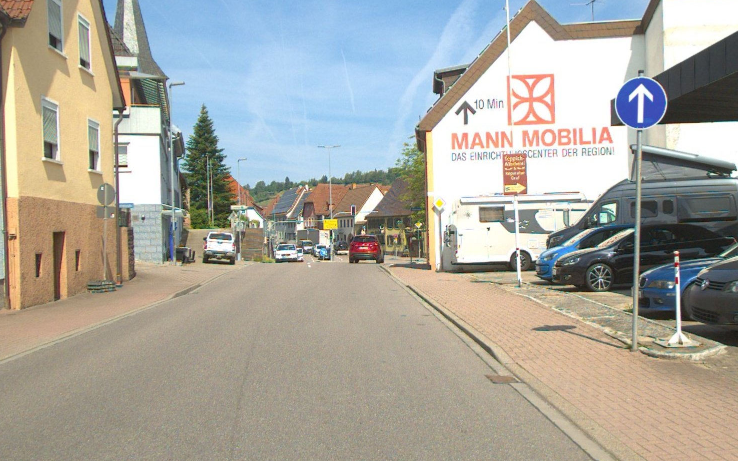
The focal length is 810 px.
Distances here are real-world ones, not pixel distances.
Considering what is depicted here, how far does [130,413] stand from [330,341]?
5002mm

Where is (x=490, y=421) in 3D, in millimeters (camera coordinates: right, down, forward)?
(1032, 1547, 6829)

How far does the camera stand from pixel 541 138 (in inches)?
1299

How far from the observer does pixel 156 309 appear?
61.4 ft

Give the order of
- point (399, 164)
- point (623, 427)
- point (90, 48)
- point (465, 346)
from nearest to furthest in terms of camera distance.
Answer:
1. point (623, 427)
2. point (465, 346)
3. point (90, 48)
4. point (399, 164)

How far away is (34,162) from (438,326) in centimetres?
1066

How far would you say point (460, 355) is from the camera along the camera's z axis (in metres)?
10.7

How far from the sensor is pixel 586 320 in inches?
495

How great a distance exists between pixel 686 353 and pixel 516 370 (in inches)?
82.2

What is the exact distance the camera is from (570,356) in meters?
10.0

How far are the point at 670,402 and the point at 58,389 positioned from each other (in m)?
6.20

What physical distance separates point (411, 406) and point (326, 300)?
11.9m

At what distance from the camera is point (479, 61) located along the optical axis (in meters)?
33.7

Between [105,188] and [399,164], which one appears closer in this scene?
[105,188]

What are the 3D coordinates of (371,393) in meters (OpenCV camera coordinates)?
(0.03, 1.58, 8.20)

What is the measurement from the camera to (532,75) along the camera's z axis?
110ft

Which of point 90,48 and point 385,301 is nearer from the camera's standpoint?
point 385,301

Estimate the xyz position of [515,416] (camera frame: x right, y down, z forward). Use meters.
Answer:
(1.31, 1.58, 7.19)

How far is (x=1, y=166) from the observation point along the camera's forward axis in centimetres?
1775

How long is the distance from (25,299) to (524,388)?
1329 centimetres

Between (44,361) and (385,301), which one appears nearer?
(44,361)

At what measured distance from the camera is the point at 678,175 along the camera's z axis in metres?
24.7

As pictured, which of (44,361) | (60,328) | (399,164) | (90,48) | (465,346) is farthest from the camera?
(399,164)
